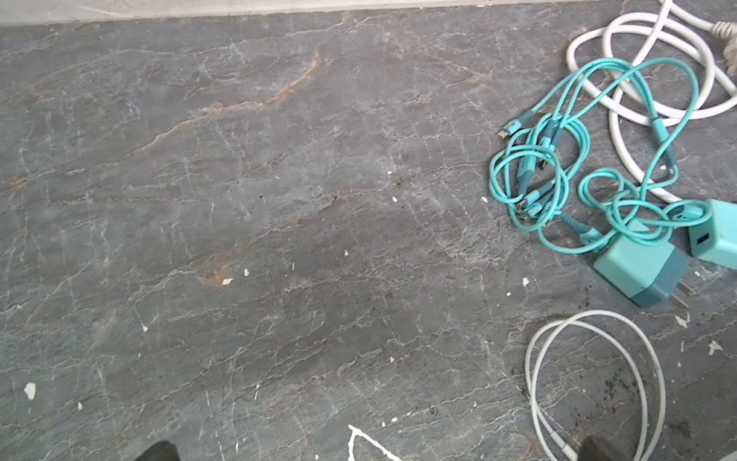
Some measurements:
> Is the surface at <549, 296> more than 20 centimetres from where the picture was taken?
Yep
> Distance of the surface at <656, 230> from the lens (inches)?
Its depth is about 11.1 inches.
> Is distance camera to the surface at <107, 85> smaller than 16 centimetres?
Nope
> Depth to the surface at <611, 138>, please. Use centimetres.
Estimated at 35.5 centimetres.
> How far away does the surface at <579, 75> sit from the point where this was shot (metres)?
Roughly 0.350 metres from the viewpoint.
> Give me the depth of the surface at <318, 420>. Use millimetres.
Looks like 251 millimetres.
